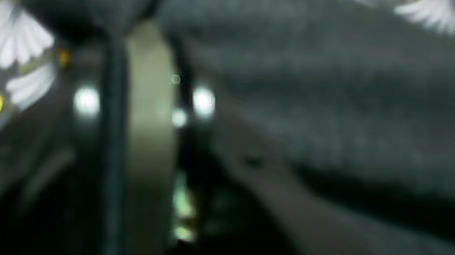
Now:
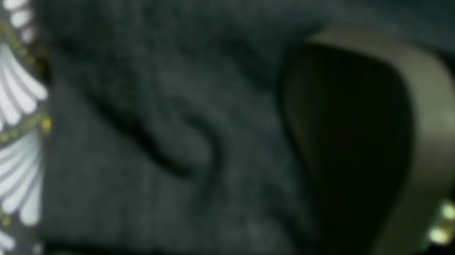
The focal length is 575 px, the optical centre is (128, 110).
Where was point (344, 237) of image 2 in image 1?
on the gripper
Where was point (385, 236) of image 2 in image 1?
on the gripper
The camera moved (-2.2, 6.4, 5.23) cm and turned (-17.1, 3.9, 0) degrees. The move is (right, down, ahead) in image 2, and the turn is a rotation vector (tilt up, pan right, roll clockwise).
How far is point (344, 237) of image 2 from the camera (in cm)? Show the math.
In image 1: it moves with the camera, so can't triangulate
Depth ~ 8.4 cm
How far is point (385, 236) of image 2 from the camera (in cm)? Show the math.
In image 1: it moves with the camera, so can't triangulate
Depth ~ 7.6 cm
